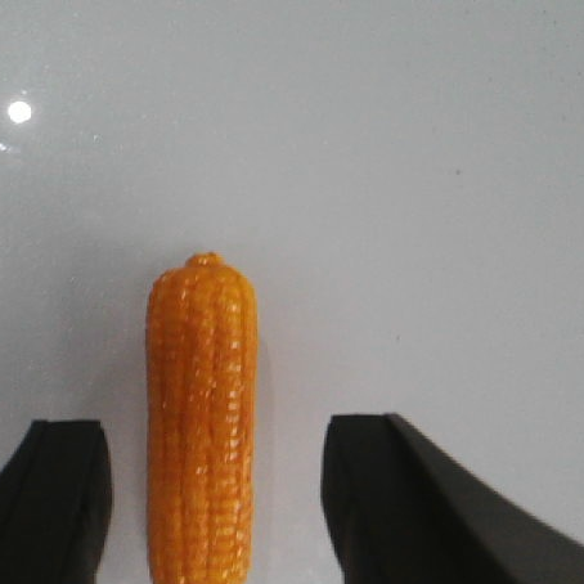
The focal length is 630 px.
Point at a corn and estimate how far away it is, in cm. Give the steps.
Pixel: (201, 320)
Endpoints: (148, 435), (252, 435)
Size in the image = 252 - 148 = 104 px
True size ≈ 3.8 cm
Depth = focal length × true size / size in the image = 630 × 3.8 / 104 = 23.0 cm
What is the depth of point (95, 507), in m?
0.099
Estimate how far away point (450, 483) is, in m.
0.087
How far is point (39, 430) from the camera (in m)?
0.106
